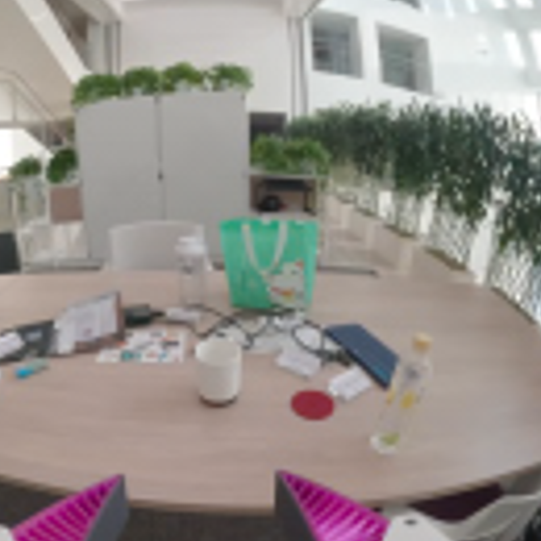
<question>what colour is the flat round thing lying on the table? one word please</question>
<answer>red</answer>
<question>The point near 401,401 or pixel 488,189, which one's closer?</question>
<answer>Between the point near 401,401 and pixel 488,189, the nearer to the camera turns out to be the point near 401,401.</answer>
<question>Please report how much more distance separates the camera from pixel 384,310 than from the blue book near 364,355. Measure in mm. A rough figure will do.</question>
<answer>The offset in depth of pixel 384,310 relative to the blue book near 364,355 is 286 millimeters.</answer>
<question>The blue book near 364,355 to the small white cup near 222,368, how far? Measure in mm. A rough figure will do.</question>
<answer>The distance from the blue book near 364,355 to the small white cup near 222,368 is 391 millimeters.</answer>
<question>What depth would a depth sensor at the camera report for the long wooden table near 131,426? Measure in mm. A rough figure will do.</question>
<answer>The image puts the long wooden table near 131,426 at a depth of 575 millimeters.</answer>
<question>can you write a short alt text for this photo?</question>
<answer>a robot gripper faces a cluttered table with a bag, a mug, bottles and cables in a bright space full of plants.</answer>
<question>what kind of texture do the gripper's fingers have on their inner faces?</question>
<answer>they have a row of raised ridges.</answer>
